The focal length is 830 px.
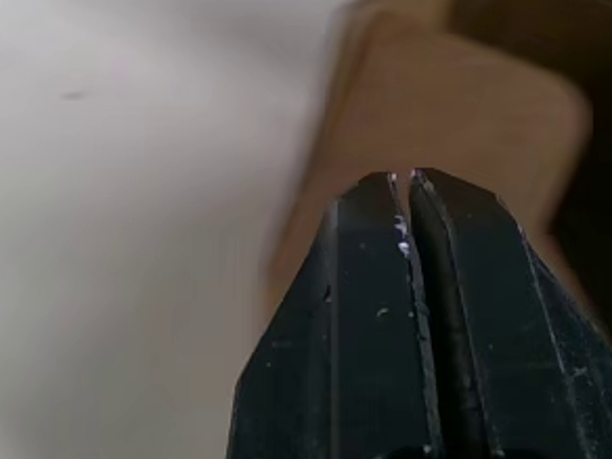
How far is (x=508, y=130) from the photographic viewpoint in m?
0.121

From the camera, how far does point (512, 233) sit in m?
0.073

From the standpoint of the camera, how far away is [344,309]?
6.7cm

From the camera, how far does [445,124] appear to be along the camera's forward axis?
4.70 inches

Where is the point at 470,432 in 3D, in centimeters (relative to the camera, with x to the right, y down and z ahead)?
(1.2, 1.4, 6.0)

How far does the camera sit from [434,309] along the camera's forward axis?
7.0 cm

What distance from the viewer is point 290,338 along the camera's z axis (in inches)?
2.67

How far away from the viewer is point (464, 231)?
0.241ft

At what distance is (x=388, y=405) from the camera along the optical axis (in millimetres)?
60

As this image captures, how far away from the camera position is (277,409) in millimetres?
63

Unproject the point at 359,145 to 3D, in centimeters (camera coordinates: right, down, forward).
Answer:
(0.7, -1.2, 11.4)

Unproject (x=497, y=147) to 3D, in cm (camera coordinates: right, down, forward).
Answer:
(2.8, -1.2, 12.0)
